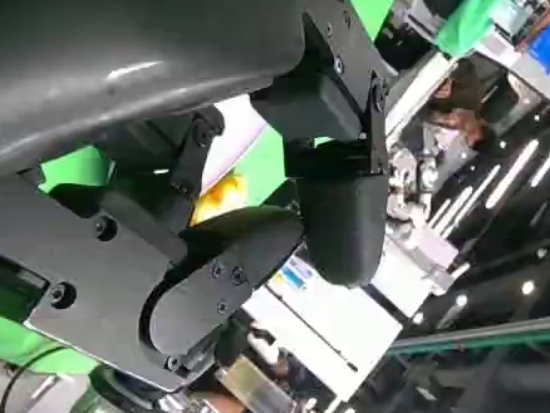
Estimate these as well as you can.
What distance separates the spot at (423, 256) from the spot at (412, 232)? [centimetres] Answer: about 43.8 cm
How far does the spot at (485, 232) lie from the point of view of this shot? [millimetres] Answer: about 5944 mm
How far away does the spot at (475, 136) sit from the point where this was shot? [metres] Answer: about 2.944 m
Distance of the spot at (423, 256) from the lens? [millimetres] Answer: about 3370 mm
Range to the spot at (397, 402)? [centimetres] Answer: about 565.7 cm
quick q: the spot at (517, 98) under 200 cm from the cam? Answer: no
